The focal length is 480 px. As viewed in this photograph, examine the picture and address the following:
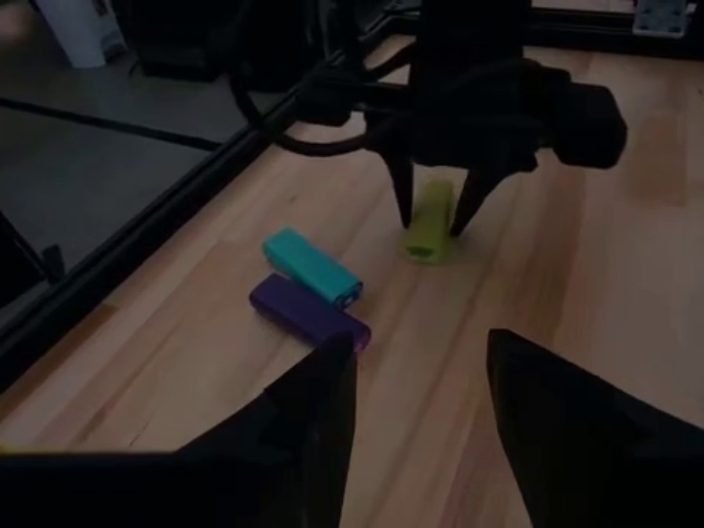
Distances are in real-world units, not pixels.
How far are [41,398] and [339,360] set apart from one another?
25.6 centimetres

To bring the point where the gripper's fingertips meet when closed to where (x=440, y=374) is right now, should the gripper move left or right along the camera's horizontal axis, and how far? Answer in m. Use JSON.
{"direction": "right", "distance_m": 0.031}

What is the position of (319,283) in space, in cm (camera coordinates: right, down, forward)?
(-2.0, 1.2, 29.0)

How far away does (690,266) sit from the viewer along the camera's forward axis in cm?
28.3

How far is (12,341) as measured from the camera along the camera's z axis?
0.28m

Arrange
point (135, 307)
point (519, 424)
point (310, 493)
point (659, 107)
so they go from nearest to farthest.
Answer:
1. point (310, 493)
2. point (519, 424)
3. point (135, 307)
4. point (659, 107)

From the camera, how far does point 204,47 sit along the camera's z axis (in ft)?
8.52

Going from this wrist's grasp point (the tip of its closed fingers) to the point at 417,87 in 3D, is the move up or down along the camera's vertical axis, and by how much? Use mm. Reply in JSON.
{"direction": "up", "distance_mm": 115}

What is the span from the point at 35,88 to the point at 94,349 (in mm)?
3195

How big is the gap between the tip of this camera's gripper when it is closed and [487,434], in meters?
0.14

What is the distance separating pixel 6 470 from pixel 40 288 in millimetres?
1762

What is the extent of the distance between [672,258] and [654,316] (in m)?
0.05

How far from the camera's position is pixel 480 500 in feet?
0.67

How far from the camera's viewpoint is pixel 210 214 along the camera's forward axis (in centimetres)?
37.7

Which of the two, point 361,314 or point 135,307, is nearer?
point 361,314

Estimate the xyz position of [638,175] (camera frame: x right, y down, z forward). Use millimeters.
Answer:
(222, -69, 353)

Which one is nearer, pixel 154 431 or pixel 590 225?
pixel 154 431

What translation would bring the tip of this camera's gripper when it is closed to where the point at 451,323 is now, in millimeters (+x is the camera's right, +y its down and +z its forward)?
(41, 15, 166)

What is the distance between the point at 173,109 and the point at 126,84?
517 millimetres

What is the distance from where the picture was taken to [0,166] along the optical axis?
7.232 ft

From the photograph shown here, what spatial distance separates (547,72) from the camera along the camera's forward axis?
25.6 cm

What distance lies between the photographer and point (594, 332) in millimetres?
258

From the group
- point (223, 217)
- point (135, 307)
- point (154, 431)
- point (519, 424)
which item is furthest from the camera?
point (223, 217)

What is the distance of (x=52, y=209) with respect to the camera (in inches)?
75.52

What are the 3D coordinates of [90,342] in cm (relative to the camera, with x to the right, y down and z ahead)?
(-15.9, 4.8, 29.6)

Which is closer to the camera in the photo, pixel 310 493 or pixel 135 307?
pixel 310 493

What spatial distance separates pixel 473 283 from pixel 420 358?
6.5 cm
